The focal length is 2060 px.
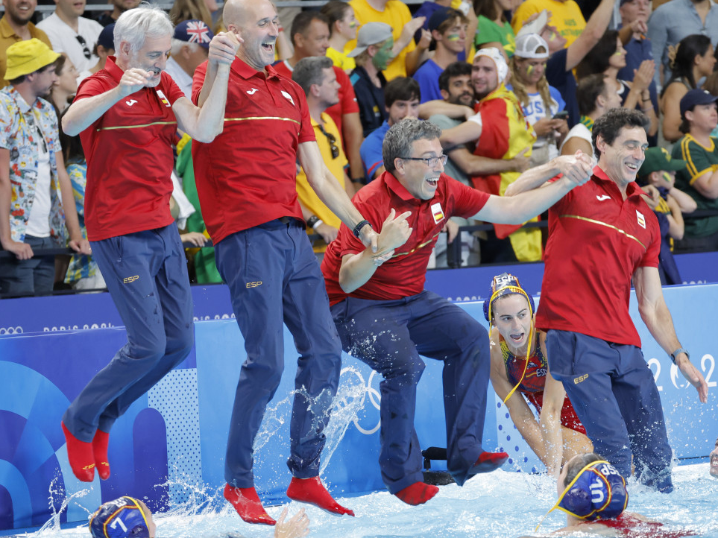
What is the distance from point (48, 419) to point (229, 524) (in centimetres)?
163

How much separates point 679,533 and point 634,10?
13.2 metres

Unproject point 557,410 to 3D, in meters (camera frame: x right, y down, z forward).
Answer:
(1.26, 0.90, 13.08)

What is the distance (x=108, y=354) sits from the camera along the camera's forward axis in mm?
13561

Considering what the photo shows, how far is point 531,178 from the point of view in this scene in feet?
40.4

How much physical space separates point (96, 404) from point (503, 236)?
7820 mm

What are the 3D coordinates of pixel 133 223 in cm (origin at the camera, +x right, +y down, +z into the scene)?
(-119, -24, 1085)

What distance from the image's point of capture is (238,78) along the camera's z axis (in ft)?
36.5

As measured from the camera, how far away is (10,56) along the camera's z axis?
585 inches

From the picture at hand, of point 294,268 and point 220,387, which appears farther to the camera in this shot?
point 220,387

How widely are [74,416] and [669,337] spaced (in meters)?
3.85

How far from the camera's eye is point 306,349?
11254 millimetres

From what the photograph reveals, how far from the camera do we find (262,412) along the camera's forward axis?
11272 mm

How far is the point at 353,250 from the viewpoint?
11946 millimetres

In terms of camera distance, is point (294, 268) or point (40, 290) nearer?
point (294, 268)

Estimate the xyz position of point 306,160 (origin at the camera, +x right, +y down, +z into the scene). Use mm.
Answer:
(-300, -615, 11673)

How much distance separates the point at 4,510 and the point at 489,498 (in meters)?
3.20

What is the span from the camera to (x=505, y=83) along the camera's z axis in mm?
19408

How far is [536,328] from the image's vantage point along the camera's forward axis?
1289cm

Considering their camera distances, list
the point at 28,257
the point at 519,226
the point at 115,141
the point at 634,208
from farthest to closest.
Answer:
the point at 519,226 → the point at 28,257 → the point at 634,208 → the point at 115,141

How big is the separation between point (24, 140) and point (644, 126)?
527 centimetres

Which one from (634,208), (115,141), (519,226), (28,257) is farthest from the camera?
(519,226)

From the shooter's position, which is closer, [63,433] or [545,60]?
[63,433]
